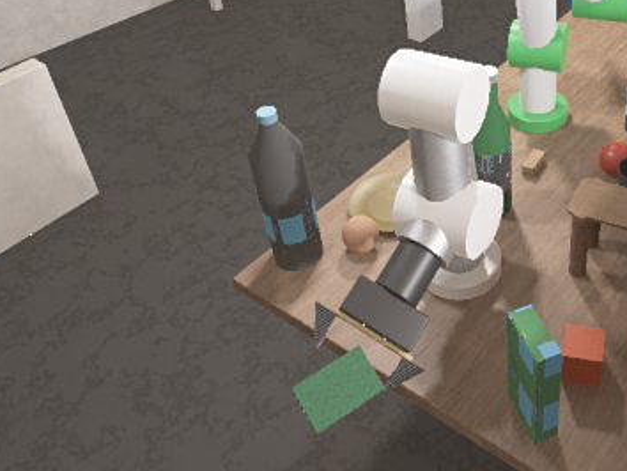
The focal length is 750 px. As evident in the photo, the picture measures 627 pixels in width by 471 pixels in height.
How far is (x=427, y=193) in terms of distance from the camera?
1.056m

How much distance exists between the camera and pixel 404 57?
1.010 meters

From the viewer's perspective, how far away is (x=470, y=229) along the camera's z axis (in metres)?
1.038

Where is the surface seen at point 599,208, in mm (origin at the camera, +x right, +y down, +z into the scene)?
(456, -39, 1158)

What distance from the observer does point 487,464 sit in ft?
5.594

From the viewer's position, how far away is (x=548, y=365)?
0.944m

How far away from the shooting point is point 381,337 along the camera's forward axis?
1.057 meters

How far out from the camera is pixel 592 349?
1.070 meters

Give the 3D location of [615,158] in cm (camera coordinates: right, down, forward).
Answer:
(57.5, -14.1, 136.8)

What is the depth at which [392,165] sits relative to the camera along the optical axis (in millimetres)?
1550

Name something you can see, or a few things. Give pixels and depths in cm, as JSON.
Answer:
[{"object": "box", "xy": [534, 372], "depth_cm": 95.6}]

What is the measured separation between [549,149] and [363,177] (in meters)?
0.390

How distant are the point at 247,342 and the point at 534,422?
3.805 feet

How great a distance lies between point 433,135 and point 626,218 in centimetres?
36.7
